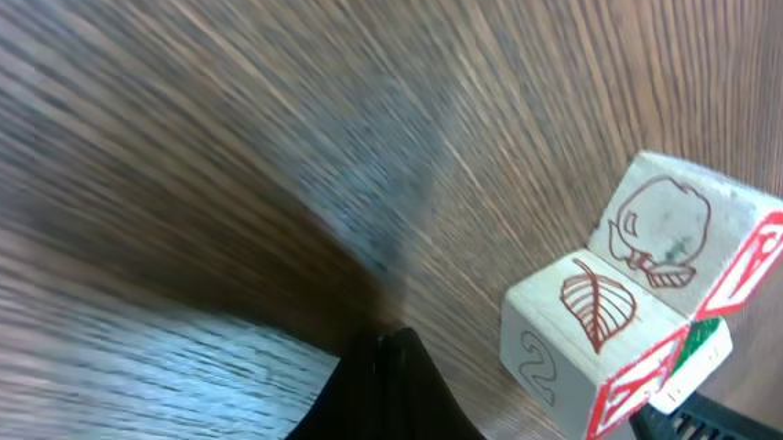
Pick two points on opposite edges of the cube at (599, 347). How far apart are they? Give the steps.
Physical span ≈ 4.0 cm
Opposite edges: (535, 274), (646, 400)
Span in the image = sqrt((646 - 535)^2 + (400 - 274)^2) = 168 px
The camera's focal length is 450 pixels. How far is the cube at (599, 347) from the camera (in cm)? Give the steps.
Depth = focal length * physical span / span in the image = 450 * 4.0 / 168 = 10.7 cm
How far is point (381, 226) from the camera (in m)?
0.082
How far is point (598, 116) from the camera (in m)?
0.097
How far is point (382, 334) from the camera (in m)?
0.097
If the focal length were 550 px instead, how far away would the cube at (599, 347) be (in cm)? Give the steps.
Depth = focal length * physical span / span in the image = 550 * 4.0 / 168 = 13.1 cm
